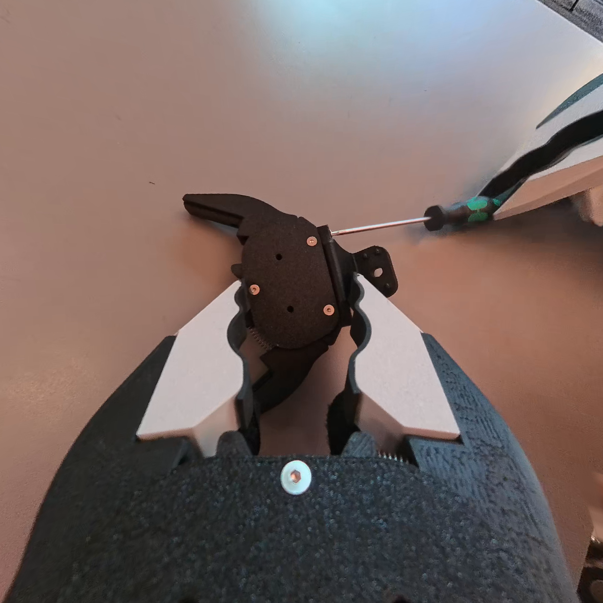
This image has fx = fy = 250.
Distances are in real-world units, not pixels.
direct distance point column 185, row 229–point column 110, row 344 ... 3 in.
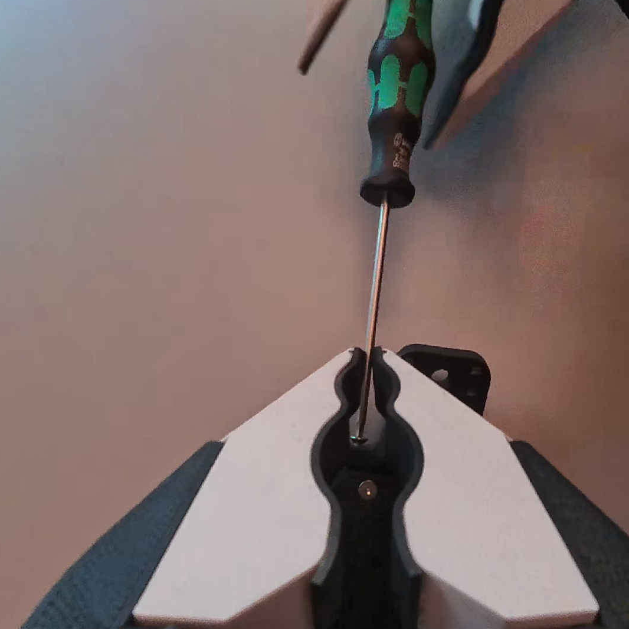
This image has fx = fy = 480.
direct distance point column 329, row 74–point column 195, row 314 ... 5 in.
